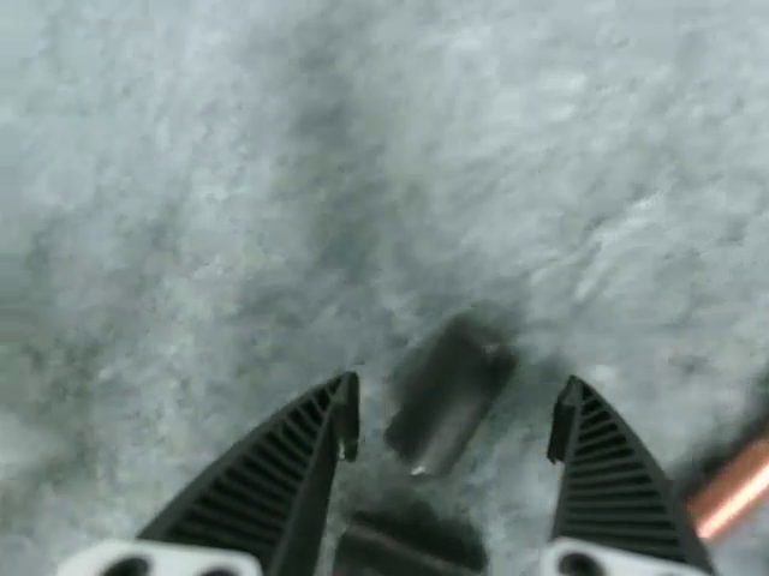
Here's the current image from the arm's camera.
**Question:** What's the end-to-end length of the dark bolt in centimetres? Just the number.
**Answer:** 3.5

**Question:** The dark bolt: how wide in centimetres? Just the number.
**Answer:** 1.9

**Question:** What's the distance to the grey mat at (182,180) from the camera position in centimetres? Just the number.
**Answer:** 17.6

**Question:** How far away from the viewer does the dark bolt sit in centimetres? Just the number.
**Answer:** 12.1

